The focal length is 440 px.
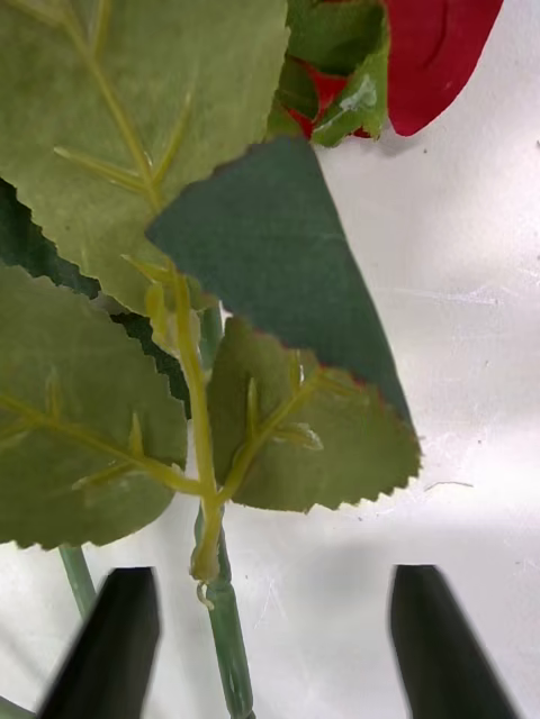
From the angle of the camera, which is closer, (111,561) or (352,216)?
(352,216)

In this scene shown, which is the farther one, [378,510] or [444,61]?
[378,510]

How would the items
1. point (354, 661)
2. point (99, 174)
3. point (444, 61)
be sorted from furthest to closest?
point (354, 661), point (444, 61), point (99, 174)

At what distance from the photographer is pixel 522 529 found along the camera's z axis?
116 mm

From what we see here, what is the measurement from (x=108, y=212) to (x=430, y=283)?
73 millimetres

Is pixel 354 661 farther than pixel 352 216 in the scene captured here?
Yes

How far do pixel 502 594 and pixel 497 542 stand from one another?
17 millimetres

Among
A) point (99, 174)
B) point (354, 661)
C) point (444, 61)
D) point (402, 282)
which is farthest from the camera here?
point (354, 661)

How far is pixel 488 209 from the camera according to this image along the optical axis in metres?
0.097

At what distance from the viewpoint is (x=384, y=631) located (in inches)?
5.21

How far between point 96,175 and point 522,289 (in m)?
0.091

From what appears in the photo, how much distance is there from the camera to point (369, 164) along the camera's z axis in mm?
98

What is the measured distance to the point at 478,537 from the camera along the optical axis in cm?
11.8

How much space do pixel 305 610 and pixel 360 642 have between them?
0.020 m

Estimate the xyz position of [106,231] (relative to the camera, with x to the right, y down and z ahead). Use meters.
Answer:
(-0.023, -0.019, 0.065)

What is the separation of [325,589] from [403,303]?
0.087 m

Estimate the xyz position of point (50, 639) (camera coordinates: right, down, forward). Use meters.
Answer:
(-0.078, 0.102, 0.159)

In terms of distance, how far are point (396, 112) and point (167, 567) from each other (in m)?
0.139

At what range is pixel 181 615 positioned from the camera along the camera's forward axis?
0.473 ft

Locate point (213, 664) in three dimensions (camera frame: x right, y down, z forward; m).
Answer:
(-0.017, 0.103, 0.148)

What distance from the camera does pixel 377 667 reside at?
5.37 inches

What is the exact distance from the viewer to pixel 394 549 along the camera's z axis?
0.406 feet

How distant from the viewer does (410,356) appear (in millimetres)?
108
